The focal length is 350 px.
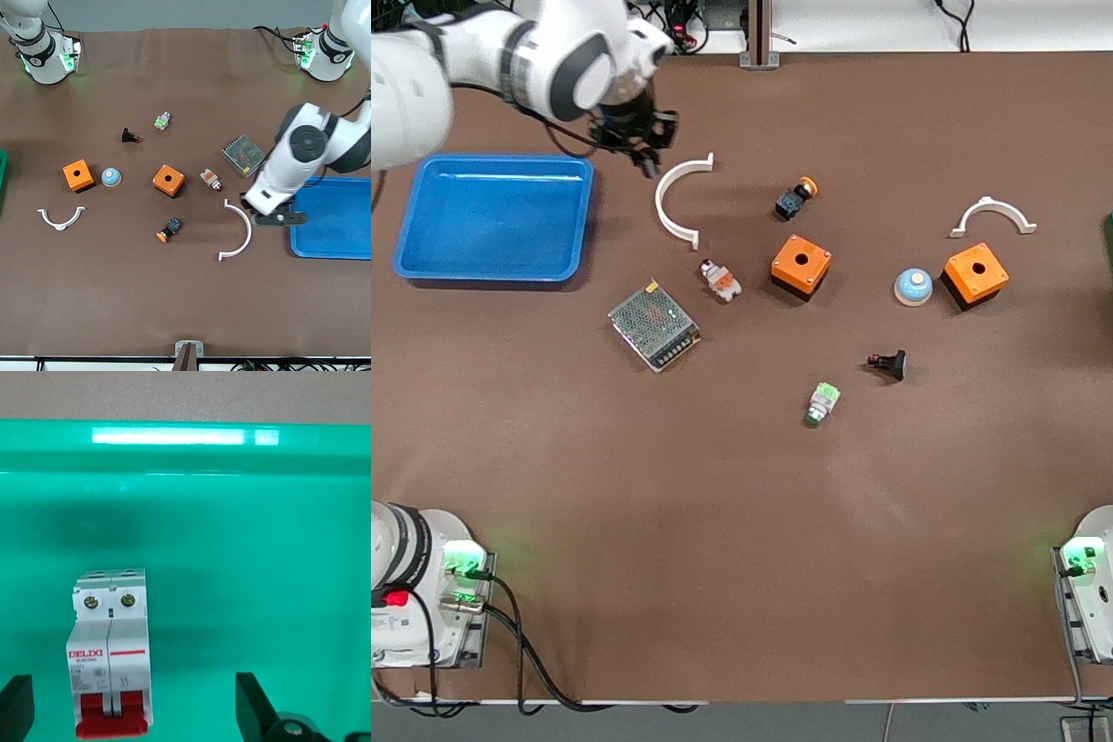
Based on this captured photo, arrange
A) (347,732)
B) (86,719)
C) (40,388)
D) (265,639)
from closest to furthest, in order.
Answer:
(86,719) < (40,388) < (265,639) < (347,732)

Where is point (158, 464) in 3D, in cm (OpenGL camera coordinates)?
(-1.5, 4.9, -18.2)

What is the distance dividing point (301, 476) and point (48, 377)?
0.488 feet

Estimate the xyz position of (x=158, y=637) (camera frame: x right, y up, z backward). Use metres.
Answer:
(-0.017, -0.051, -0.216)

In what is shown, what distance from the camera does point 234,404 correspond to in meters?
0.190

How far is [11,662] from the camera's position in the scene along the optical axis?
0.685ft

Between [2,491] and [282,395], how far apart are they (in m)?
0.164

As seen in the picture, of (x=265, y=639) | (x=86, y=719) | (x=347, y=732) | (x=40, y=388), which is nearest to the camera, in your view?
(x=86, y=719)

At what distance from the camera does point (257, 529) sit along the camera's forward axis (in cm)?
20.7

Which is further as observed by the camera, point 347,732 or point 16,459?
point 347,732

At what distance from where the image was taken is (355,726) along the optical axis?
244mm

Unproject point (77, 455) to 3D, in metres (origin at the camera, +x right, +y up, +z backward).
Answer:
(-0.053, 0.050, -0.166)

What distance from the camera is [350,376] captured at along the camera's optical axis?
0.194 metres

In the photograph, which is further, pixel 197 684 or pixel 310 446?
pixel 197 684

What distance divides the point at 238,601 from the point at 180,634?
0.042 m

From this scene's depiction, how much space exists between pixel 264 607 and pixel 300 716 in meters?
0.085

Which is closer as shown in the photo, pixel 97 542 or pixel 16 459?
pixel 16 459

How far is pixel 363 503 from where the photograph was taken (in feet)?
0.689

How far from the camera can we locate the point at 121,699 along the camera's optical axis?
0.502ft

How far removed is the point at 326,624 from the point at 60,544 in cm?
17.2

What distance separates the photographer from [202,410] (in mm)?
189

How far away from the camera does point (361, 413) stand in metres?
0.199

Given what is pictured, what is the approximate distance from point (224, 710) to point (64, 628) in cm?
11.9
